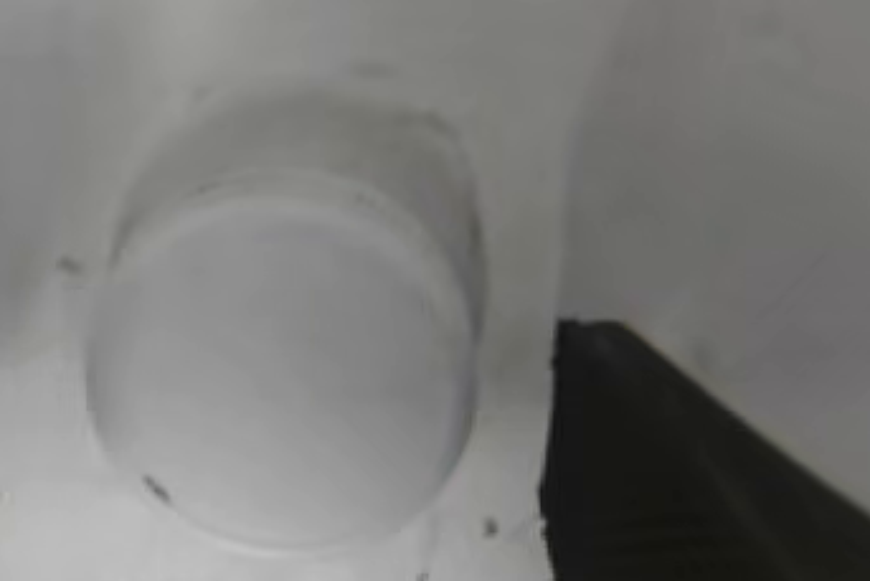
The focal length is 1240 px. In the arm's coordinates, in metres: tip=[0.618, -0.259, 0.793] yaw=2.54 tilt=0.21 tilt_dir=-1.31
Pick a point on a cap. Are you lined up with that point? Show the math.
Cap: at (285, 364)
Spot straight below the gripper: (255, 411)
Error right in the image ≈ 0.003 m
Error up in the image ≈ 0.006 m
Image right, in the arm's axes = (cos(yaw), sin(yaw)) = (cos(2.54), sin(2.54)) = (-0.824, 0.566)
Image up, in the arm's axes = (-sin(yaw), cos(yaw)) = (-0.566, -0.824)
Move = error right * image right + error up * image up = 0.003 * (-0.824, 0.566) + 0.006 * (-0.566, -0.824) = (-0.006, -0.003) m
Target = tip + move = (0.618, -0.259) + (-0.006, -0.003) = (0.612, -0.262) m
Length of the move = sqrt((-0.006)^2 + (-0.003)^2) = 0.007 m
Lined up (within 0.02 m)? 0.007 < 0.02, so yes
